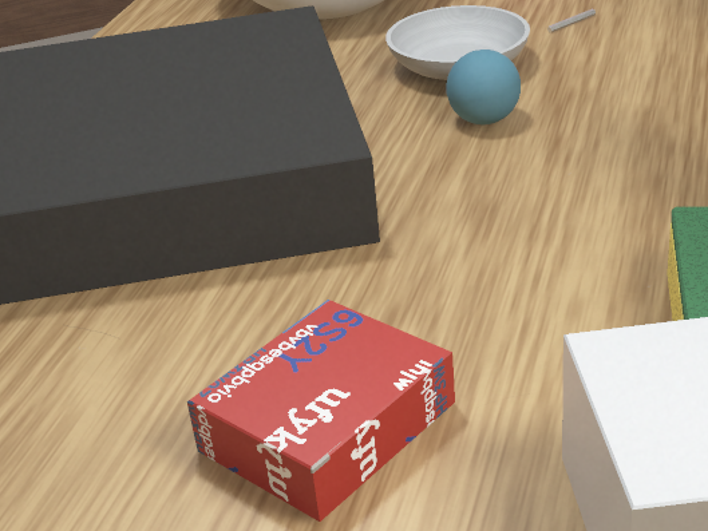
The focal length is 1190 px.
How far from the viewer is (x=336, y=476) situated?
0.43 metres

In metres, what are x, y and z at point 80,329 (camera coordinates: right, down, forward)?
(-0.128, 0.030, 0.555)

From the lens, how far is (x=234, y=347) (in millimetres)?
533

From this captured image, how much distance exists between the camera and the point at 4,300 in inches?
22.72

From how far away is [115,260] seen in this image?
0.57 m

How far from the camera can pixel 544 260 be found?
56.9 cm

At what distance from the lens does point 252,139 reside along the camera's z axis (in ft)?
1.95

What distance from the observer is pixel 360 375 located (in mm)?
464

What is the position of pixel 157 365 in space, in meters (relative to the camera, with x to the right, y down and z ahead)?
(-0.087, 0.045, 0.526)

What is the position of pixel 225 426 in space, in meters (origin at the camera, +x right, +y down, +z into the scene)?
(-0.049, 0.061, 0.449)

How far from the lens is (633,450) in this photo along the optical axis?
0.37 meters

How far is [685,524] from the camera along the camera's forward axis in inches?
13.90
